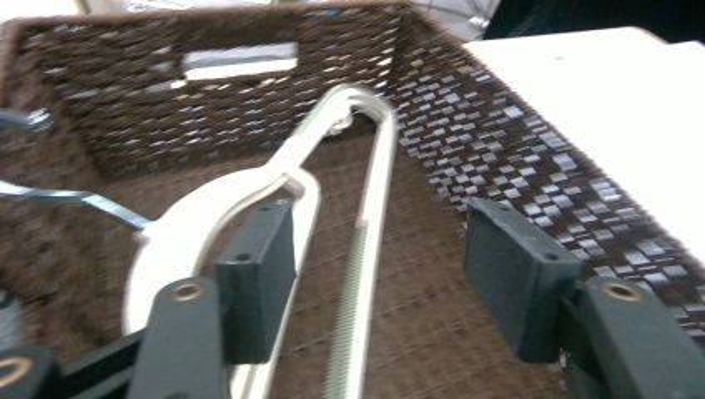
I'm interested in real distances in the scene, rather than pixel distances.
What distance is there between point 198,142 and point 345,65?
0.442 feet

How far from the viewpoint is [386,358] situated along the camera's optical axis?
0.213 metres

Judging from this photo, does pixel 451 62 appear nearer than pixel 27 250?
No

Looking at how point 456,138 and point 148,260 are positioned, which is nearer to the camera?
point 148,260

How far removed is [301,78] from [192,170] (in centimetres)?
11.5

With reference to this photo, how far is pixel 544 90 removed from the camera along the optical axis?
1.454ft

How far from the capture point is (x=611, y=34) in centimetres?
60.5

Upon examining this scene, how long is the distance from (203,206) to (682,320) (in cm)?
21.9

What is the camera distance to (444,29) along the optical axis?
0.825 feet

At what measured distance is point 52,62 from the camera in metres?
0.214

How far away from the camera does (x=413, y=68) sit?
291 mm

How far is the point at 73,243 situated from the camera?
199mm

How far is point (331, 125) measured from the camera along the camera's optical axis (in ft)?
0.940

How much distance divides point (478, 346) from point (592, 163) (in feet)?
0.414

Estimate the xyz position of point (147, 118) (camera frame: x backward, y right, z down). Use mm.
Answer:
(-262, -150, -59)

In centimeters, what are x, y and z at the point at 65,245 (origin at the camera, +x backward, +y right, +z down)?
(-18.8, -15.1, 2.4)

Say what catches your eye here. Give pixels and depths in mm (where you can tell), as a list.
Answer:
- basket wall (501, 140): 223 mm
- white hanger (366, 206)

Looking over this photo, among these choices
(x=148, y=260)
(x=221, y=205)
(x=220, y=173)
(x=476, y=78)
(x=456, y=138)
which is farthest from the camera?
(x=220, y=173)
